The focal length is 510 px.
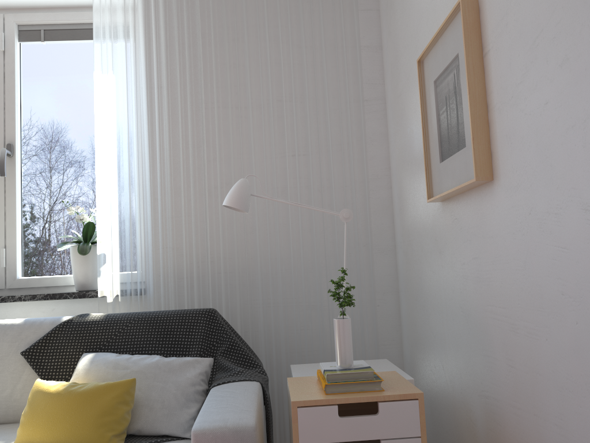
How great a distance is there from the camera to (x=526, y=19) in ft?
3.88

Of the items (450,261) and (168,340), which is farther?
(168,340)

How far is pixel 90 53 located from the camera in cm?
275

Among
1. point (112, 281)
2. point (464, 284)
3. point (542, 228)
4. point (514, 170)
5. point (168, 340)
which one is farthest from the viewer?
point (112, 281)

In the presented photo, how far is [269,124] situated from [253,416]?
145 cm

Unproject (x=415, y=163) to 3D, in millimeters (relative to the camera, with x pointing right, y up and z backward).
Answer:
(496, 275, -2099)

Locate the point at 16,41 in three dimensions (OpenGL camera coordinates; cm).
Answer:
(-147, 100, -270)

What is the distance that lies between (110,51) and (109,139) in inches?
17.1

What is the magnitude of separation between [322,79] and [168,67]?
0.74 m

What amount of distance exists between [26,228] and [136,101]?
3.02ft

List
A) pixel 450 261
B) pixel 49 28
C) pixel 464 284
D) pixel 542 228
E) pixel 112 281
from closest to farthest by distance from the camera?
pixel 542 228
pixel 464 284
pixel 450 261
pixel 112 281
pixel 49 28

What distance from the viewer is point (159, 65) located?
241 centimetres

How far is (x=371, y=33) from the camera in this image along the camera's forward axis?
8.44 feet

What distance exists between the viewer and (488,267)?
57.2 inches

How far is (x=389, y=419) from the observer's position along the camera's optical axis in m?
1.33

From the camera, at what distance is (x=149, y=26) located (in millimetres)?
2426

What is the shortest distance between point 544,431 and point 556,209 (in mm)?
523

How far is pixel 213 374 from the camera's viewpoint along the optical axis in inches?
78.4

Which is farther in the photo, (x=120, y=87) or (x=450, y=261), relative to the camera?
(x=120, y=87)

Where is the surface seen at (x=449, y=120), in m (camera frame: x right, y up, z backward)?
(0.48, 0.34, -1.58)

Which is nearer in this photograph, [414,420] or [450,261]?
[414,420]

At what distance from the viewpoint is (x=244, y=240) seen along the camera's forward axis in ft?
7.77

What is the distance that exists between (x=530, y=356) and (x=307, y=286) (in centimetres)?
127
